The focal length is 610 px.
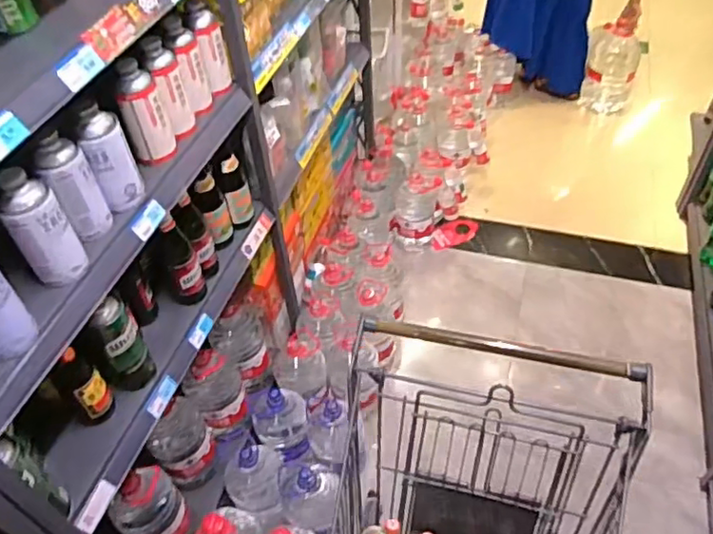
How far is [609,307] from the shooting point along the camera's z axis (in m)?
2.169

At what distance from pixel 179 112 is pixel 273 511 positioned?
38.80 inches

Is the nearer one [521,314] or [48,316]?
[48,316]

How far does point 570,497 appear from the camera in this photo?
3.442 feet

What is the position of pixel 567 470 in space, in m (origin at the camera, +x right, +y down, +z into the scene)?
(0.354, 0.343, 1.017)

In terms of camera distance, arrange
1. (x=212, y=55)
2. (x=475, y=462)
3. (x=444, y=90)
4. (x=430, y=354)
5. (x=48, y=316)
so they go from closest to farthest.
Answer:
(x=48, y=316) < (x=475, y=462) < (x=212, y=55) < (x=430, y=354) < (x=444, y=90)

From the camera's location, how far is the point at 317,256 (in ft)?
6.661

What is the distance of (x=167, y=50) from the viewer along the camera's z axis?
1092 mm

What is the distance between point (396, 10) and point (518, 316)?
4.711ft

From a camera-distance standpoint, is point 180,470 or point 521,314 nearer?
point 180,470

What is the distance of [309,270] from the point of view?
2052 mm

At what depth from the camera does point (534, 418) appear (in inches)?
39.26

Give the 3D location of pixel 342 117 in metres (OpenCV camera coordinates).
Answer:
(-0.050, -0.541, 2.187)

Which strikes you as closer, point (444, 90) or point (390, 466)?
point (390, 466)

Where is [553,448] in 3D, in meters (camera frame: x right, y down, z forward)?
(0.327, 0.300, 1.004)

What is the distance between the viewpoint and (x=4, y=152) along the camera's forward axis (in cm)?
73.6

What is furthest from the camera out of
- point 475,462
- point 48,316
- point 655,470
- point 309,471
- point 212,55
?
point 655,470

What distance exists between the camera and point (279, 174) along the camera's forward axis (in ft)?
5.264

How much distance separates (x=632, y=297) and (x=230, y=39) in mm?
1690

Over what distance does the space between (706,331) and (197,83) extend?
1.767 meters

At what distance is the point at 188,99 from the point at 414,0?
1874mm

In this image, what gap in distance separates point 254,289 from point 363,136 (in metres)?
0.955

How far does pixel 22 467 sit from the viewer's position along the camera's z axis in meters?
0.892
